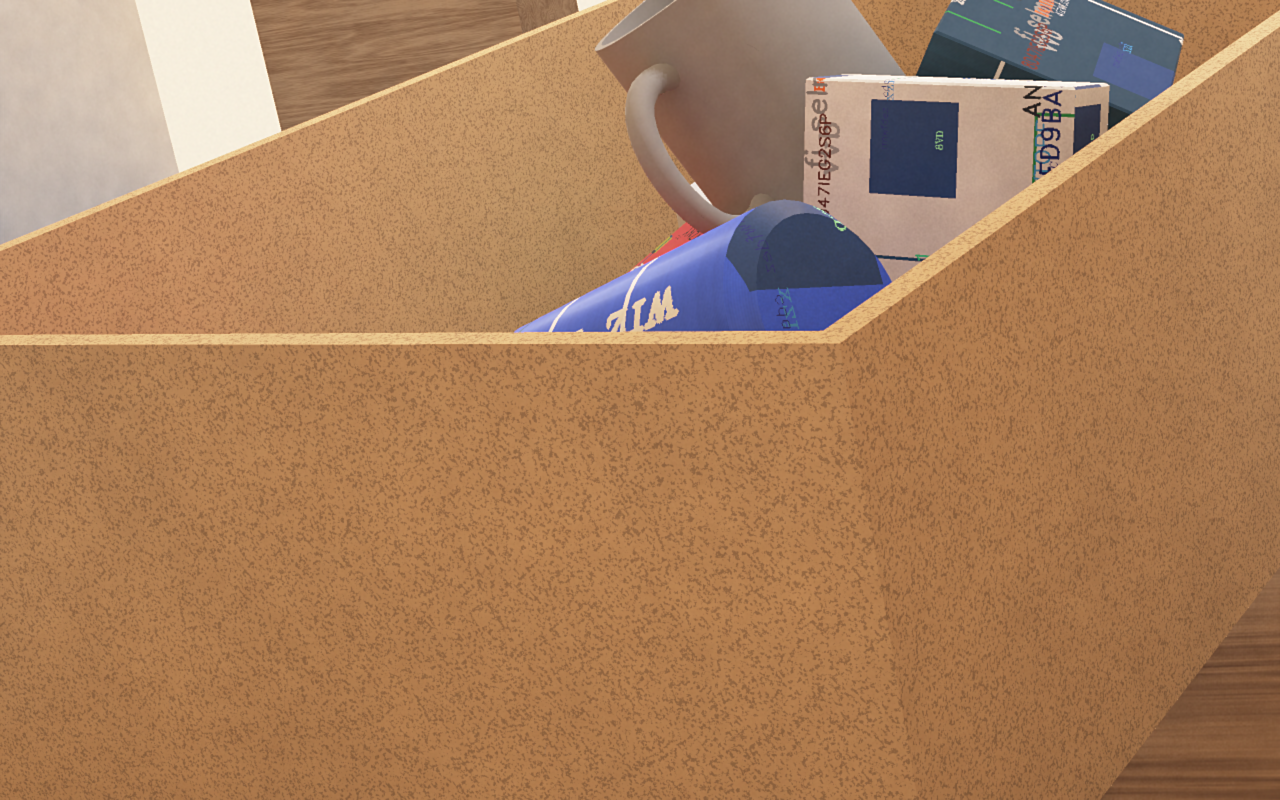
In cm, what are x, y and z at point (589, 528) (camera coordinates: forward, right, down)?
(57.9, -1.3, 3.2)

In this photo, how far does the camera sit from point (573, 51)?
43.33 inches

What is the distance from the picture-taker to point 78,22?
585.2 cm

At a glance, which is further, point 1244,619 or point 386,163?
point 386,163

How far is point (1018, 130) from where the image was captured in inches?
27.37

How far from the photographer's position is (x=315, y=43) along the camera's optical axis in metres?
3.577

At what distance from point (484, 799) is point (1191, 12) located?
597 mm

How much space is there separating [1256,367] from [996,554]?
20.0cm

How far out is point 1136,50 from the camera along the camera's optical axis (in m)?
0.789

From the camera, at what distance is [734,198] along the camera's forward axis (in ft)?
2.644

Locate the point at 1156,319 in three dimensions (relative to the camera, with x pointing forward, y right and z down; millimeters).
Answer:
(677, 151, -24)

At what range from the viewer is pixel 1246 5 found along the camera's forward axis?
1.051 meters

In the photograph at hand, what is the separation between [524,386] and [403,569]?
7.6 centimetres

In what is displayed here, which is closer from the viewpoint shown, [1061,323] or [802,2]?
[1061,323]

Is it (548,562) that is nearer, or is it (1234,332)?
(548,562)

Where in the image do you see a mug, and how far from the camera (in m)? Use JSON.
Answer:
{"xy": [731, 93], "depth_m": 0.782}

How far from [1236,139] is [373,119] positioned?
1.293 ft

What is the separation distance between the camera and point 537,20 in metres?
3.519
